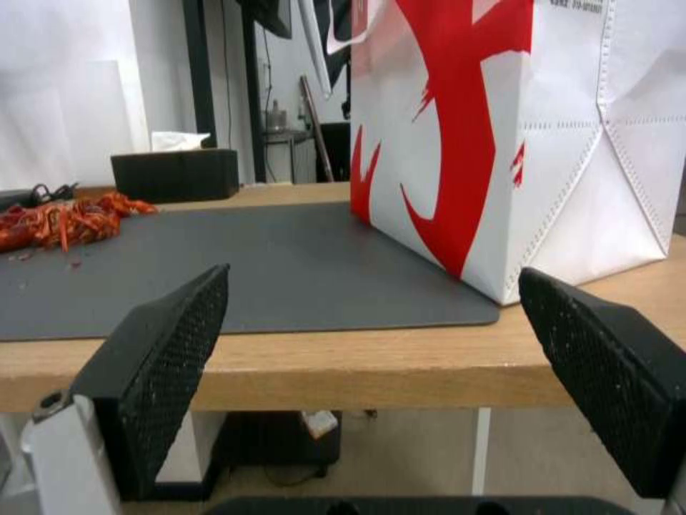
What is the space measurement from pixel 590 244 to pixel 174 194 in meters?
0.701

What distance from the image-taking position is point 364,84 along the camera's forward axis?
39.7cm

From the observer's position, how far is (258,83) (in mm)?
1438

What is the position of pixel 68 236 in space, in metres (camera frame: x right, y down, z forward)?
(-0.353, -0.022, 0.439)

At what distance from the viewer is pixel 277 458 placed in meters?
1.137

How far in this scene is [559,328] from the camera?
10.0 cm

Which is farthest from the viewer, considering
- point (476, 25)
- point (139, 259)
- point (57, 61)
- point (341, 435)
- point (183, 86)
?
point (341, 435)

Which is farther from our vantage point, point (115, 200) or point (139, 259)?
point (115, 200)

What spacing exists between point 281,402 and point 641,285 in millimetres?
283

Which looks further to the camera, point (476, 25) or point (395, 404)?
point (476, 25)

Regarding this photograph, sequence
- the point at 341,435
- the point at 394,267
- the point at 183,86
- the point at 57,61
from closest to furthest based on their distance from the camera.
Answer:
the point at 394,267 → the point at 57,61 → the point at 183,86 → the point at 341,435

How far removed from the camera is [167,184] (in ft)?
2.298

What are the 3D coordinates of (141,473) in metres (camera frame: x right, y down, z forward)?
(-0.042, 0.033, 0.071)

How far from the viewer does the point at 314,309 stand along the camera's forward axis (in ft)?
0.874

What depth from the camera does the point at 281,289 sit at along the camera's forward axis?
30.1 cm

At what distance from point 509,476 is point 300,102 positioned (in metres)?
2.246

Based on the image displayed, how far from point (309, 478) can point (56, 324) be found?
100.6 centimetres

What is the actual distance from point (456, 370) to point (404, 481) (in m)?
1.047

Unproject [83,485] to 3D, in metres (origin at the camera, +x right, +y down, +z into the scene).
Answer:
(-0.043, 0.028, 0.057)

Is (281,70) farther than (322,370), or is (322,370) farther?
(281,70)

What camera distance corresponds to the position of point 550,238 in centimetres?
24.9

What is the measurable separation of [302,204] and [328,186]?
16.9cm

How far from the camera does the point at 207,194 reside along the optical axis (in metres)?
0.709
